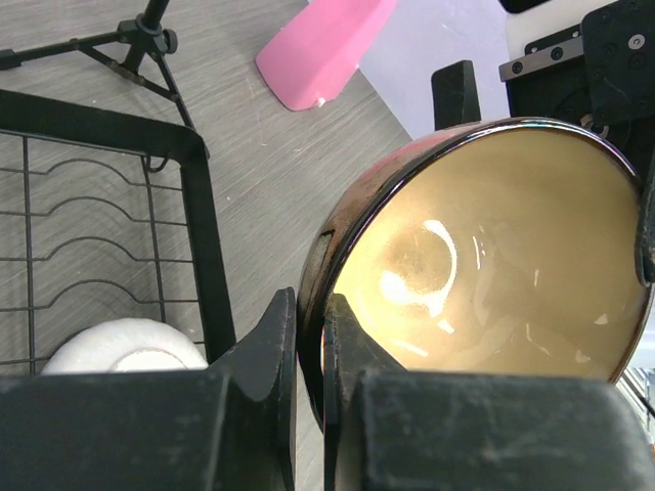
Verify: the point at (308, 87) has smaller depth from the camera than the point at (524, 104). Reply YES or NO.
NO
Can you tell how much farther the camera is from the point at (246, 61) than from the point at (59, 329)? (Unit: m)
0.238
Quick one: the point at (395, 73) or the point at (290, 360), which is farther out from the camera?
point at (395, 73)
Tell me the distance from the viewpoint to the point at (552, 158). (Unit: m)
0.146
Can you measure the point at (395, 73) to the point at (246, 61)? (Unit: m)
0.264
